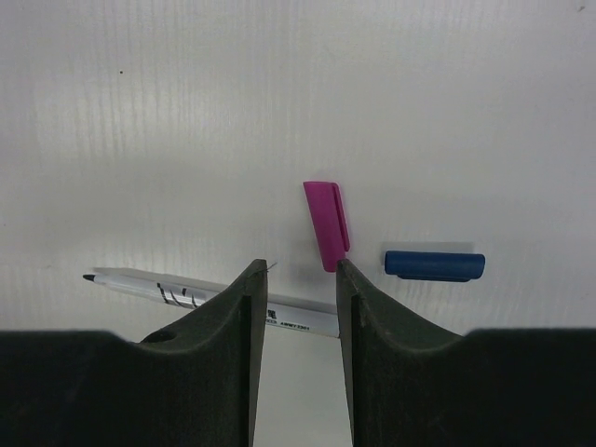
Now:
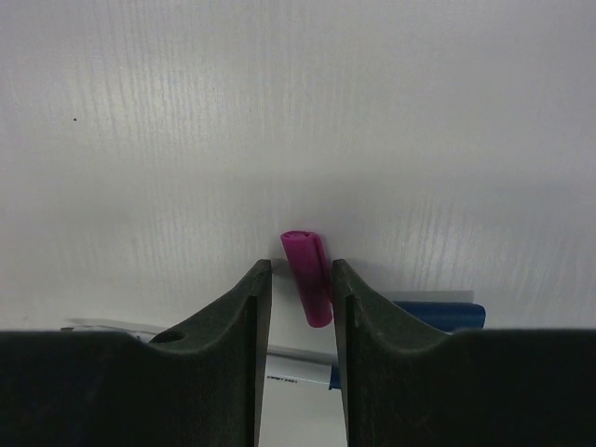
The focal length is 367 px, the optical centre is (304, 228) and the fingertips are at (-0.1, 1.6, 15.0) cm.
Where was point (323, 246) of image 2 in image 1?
[339, 195]
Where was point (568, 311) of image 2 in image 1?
[561, 260]
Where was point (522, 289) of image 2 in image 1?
[520, 240]
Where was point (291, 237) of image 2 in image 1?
[311, 182]
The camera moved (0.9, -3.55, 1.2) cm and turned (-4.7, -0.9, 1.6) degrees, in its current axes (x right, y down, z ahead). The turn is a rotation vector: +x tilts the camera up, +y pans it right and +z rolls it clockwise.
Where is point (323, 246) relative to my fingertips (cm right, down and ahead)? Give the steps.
In image 1: (339, 195)
Lens distortion: small
Corrected for the turn = (339, 195) rotated by (4.7, 0.9, -1.6) degrees = (344, 163)
Shift in y = 163 - 246 = -83 px
Pixels from centre = 163 - 228 = -65 px
Depth = (focal length × move down - pixels from centre × move ahead) / shift = (367 × (-3.55) - (-65) × 1.2) / (-83) = (-1302.85 - (-78)) / (-83) = -1224.85 / (-83) = 14.8 cm
Right of the camera = (x - centre x) × depth / focal length = (323 - 304) × 14.8 / 367 = 0.8 cm
Down from the camera = (y - centre y) × depth / focal length = (246 - 228) × 14.8 / 367 = 0.7 cm
From the fingertips = (right, down, depth) - fingertips = (0.8, 0.7, 14.8) - (-0.1, 1.6, 15.0) = (0.9, -0.9, -0.2) cm
Would the fingertips close on that exact spot? maybe
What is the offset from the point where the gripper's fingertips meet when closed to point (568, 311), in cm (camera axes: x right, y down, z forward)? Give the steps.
In image 1: (561, 260)
Lens distortion: small
Corrected for the turn = (561, 260) rotated by (4.7, 0.9, -1.6) degrees = (569, 223)
Shift in y = 223 - 311 = -88 px
Pixels from centre = 223 - 228 = -5 px
Depth = (focal length × move down - pixels from centre × move ahead) / shift = (367 × (-3.55) - (-5) × 1.2) / (-88) = (-1302.85 - (-6)) / (-88) = -1296.85 / (-88) = 14.7 cm
Right of the camera ≈ 10.8 cm
Down from the camera ≈ 3.4 cm
From the fingertips = (right, down, depth) - fingertips = (10.8, 3.4, 14.7) - (-0.1, 1.6, 15.0) = (10.9, 1.8, -0.3) cm
Would the fingertips close on that exact spot? no
